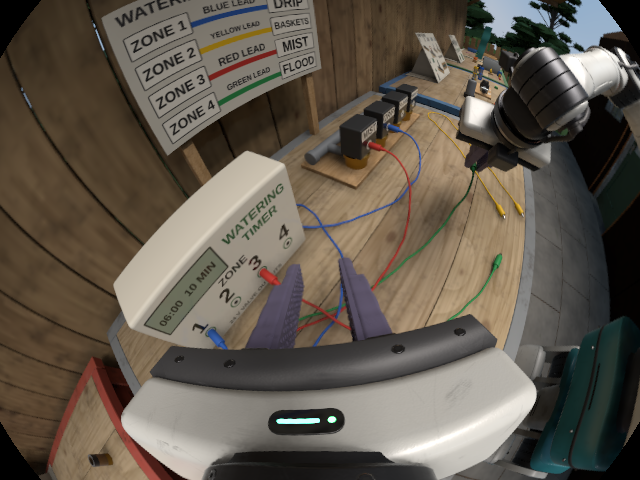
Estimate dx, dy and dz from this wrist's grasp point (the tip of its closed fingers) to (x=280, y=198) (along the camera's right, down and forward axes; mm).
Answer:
(-51, -84, 70)

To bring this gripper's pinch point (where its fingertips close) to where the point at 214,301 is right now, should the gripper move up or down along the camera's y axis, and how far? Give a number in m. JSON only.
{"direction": "down", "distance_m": 0.048}

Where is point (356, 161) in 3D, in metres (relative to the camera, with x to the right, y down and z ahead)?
(0.077, -0.165, 0.443)

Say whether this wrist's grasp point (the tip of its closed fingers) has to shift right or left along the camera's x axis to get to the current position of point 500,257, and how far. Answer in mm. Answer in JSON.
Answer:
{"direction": "right", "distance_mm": 330}

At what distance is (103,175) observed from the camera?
0.245 m

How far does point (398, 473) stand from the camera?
0.023 metres

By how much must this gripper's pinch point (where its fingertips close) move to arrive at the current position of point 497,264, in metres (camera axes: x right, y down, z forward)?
(0.316, 0.013, 0.100)

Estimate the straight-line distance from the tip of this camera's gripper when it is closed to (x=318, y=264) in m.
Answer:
0.159

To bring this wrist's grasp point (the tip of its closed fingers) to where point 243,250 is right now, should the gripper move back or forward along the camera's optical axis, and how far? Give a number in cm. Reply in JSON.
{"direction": "forward", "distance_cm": 5.7}

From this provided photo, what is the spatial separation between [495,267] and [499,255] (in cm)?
2.8

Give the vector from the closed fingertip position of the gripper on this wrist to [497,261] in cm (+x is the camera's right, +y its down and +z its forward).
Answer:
(31.9, 0.8, 10.3)

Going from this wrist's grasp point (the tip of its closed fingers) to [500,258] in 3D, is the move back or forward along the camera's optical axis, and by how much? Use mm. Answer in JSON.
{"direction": "forward", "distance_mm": 105}

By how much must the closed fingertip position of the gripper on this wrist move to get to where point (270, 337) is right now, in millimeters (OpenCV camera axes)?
(-24, 16, -109)

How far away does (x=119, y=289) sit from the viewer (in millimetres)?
178

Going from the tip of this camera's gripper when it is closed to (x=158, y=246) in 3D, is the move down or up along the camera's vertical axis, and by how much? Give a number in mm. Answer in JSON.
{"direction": "up", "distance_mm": 23}

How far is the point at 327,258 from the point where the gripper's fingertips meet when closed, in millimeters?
163

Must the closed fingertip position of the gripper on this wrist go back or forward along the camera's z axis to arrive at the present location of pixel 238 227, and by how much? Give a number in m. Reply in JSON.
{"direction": "forward", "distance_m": 0.032}

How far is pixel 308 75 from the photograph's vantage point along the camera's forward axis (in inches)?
17.21
